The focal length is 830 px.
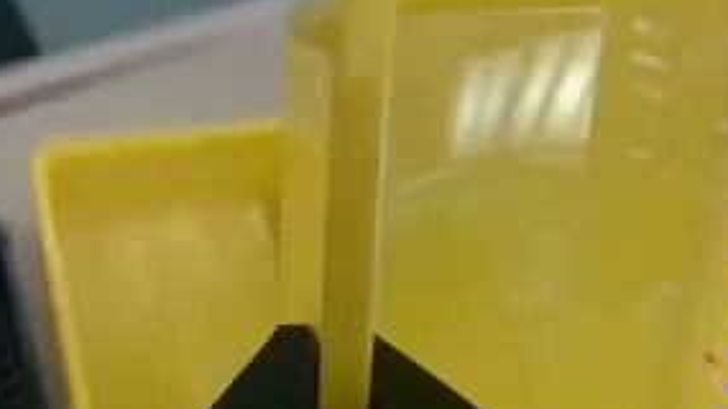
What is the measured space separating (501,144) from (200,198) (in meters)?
0.229

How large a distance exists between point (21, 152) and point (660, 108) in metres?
0.275

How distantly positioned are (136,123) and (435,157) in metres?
0.257

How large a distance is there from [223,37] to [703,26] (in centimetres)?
30.3

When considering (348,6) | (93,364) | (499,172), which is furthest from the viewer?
(93,364)

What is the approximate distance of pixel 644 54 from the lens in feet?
0.537

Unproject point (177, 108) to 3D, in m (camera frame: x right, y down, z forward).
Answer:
(-0.091, -0.047, 0.395)

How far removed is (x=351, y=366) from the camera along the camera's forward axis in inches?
3.11

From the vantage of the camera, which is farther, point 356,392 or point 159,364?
point 159,364

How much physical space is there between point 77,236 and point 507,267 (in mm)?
228

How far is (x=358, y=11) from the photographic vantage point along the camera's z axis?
7.0 centimetres

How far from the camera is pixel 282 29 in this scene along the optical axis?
0.444 meters

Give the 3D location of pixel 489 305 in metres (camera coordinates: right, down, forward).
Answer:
(0.024, 0.020, 0.167)

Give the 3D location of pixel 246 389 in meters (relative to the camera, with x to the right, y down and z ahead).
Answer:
(-0.012, 0.019, 0.083)

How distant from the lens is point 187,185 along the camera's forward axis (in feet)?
1.181

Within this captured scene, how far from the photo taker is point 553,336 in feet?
0.564

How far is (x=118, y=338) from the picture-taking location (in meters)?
0.331

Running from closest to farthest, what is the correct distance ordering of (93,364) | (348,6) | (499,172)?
(348,6) < (499,172) < (93,364)

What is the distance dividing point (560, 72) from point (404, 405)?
98mm

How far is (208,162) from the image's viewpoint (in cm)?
35.6

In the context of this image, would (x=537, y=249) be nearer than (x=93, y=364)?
Yes

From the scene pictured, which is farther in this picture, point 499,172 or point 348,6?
point 499,172

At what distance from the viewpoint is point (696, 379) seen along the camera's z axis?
178mm
